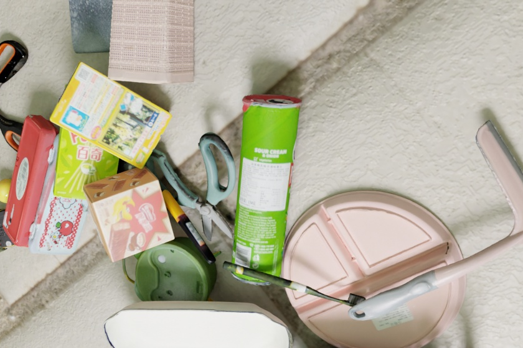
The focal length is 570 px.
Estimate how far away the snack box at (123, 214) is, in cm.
79.3
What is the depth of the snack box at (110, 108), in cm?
76.3
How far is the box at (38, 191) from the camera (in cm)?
87.8
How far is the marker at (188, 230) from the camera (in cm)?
79.4
